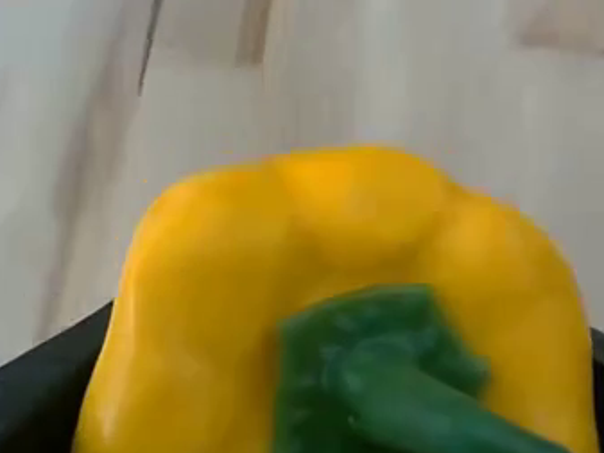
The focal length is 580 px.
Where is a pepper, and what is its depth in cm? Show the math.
Pixel: (287, 242)
Opposite edges: (104, 343), (588, 343)
Size in the image = 588 - 104 = 484 px
Real size ≈ 6.1 cm
Depth = focal length · real size / size in the image = 580 · 6.1 / 484 = 7.3 cm
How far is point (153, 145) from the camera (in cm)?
20.4
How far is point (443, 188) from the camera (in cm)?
7.7
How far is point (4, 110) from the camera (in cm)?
21.7
